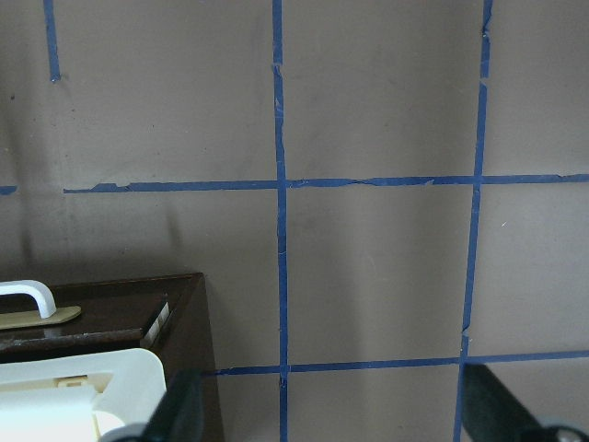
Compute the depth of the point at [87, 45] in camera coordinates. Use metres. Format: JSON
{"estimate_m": 0.458}
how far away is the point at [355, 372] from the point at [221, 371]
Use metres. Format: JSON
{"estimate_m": 0.175}
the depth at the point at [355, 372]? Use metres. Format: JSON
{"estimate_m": 0.559}
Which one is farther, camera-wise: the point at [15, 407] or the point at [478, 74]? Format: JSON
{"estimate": "point at [478, 74]"}
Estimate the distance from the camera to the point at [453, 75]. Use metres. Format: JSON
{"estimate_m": 0.492}
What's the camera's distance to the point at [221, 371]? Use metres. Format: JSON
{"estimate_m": 0.545}
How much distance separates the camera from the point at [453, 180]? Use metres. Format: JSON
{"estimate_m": 0.517}
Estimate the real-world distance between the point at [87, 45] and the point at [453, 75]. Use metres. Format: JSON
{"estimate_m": 0.409}
